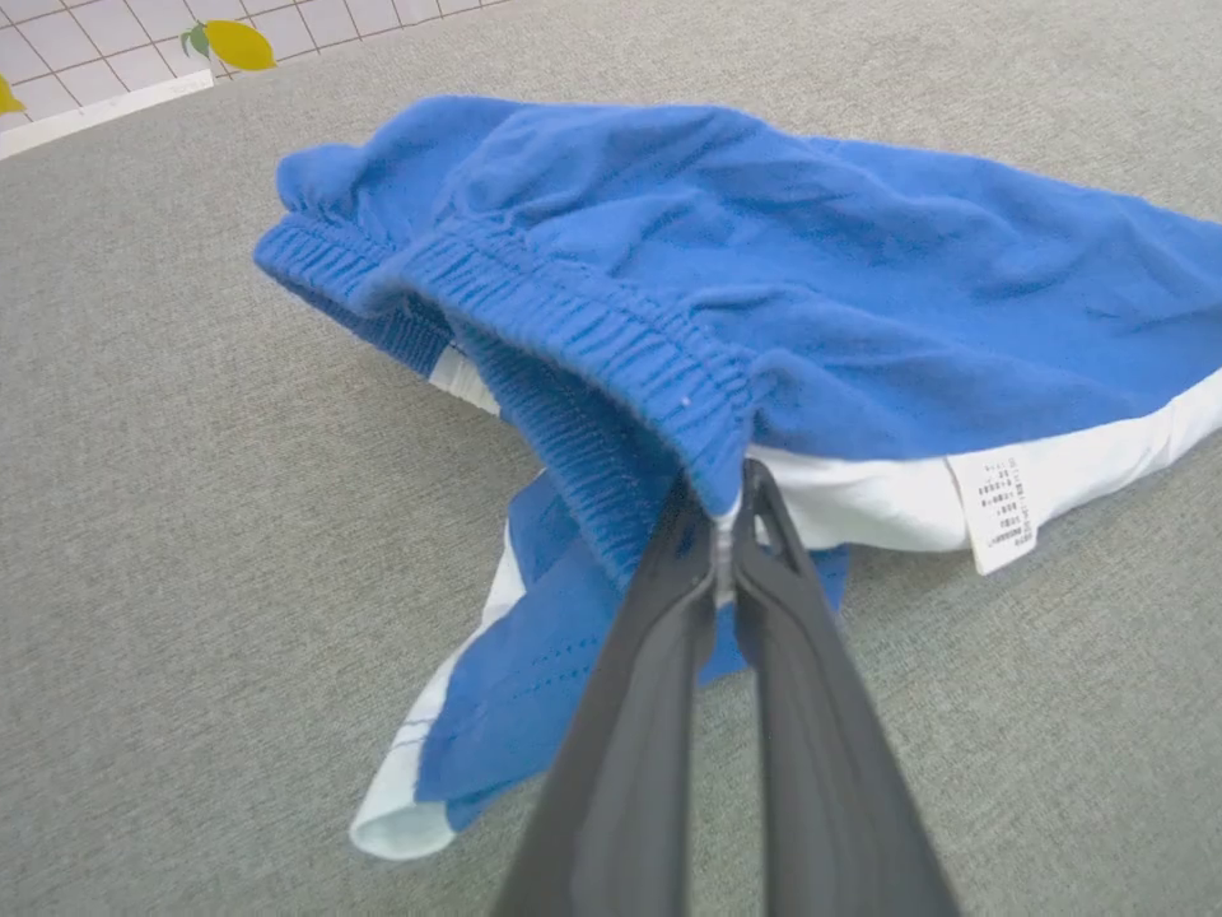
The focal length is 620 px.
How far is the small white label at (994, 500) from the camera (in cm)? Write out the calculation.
Real span ≈ 2.6 cm
Edges: (981, 452), (1011, 561)
Apparent span = √((1011 − 981)² + (561 − 452)²) = 113 px
Depth = focal length × real span / apparent span = 620 × 2.6 / 113 = 14.3 cm
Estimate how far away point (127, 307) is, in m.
0.208
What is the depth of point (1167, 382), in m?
0.205
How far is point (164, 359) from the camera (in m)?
0.198
